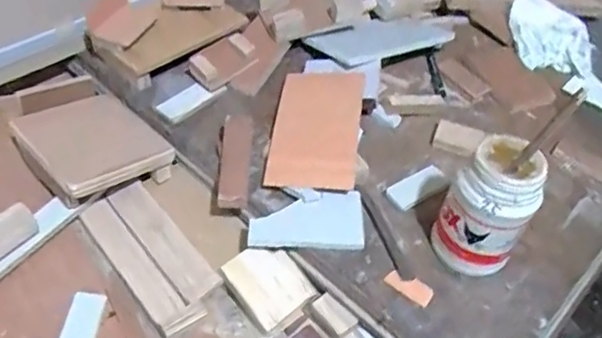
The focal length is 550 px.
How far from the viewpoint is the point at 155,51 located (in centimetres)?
70.4

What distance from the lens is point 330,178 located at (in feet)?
1.984

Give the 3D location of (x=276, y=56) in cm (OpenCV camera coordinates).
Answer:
(-3.3, -15.1, 74.0)

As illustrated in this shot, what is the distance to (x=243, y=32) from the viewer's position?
743 millimetres

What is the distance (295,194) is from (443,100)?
264 mm

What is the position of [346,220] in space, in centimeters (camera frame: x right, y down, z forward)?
(4.8, 5.4, 58.6)

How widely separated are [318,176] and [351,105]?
4.06 inches

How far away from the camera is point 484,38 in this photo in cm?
83.7

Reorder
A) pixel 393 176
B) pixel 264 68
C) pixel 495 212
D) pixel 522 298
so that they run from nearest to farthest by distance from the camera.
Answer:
1. pixel 495 212
2. pixel 522 298
3. pixel 393 176
4. pixel 264 68

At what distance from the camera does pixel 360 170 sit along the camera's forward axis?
60.8 centimetres

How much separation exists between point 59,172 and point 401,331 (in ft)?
1.394

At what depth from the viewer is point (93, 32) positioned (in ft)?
2.310

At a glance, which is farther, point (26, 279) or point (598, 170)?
point (598, 170)

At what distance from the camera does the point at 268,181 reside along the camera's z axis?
0.608 meters

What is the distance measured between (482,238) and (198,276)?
0.282 m

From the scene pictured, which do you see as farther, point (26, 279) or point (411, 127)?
point (411, 127)

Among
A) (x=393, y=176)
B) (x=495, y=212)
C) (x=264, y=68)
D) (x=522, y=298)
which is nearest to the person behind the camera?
(x=495, y=212)

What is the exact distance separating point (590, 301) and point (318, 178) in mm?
1242

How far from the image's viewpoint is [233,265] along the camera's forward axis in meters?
0.561

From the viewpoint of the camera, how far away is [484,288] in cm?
54.8

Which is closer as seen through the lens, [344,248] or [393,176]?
[344,248]

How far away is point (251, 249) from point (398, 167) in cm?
20.9

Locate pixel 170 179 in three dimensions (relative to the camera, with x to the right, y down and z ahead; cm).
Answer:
(-15.2, 1.2, 64.4)
